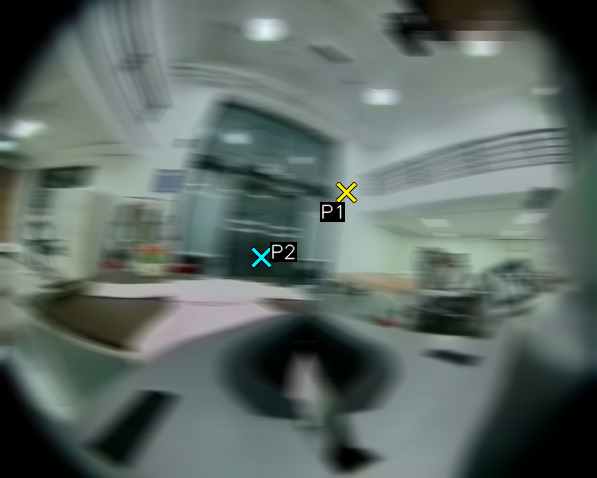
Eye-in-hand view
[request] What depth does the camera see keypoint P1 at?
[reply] 3.74 m.
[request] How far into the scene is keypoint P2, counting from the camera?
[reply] 2.99 m.
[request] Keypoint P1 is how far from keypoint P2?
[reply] 2.85 m.
